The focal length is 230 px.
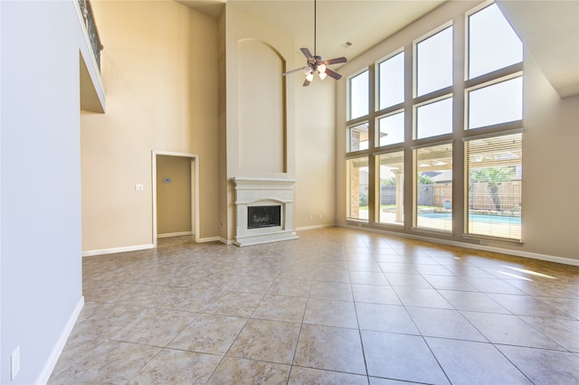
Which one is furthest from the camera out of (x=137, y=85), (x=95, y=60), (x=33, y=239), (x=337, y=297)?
(x=137, y=85)

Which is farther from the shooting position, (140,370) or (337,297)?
(337,297)

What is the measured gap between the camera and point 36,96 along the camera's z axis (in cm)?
152

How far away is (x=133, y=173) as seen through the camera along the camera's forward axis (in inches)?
194

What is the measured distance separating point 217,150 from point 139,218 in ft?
7.61

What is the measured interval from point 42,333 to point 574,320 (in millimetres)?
4349

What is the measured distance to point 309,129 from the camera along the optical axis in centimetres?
766

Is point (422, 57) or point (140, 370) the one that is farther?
point (422, 57)

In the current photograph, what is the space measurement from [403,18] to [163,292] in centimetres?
761

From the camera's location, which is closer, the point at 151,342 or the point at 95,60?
the point at 151,342

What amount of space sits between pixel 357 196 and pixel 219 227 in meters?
4.45

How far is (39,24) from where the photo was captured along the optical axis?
1595mm

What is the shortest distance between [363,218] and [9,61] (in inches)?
292

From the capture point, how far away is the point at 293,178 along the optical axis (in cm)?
632

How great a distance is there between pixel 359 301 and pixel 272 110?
5.06 metres

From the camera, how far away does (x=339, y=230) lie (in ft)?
24.4

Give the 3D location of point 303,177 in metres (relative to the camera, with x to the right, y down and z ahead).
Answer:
(0.45, -0.48, 7.54)

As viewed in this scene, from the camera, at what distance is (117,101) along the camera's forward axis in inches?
188

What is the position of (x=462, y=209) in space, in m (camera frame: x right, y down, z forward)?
(3.80, 0.37, 5.13)

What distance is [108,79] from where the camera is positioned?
4.70 meters

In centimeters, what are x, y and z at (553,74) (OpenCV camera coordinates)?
(389, -174, 345)

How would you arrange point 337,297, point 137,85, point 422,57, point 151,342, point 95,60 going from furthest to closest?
point 422,57 → point 137,85 → point 95,60 → point 337,297 → point 151,342

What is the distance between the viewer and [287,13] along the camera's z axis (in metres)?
5.66
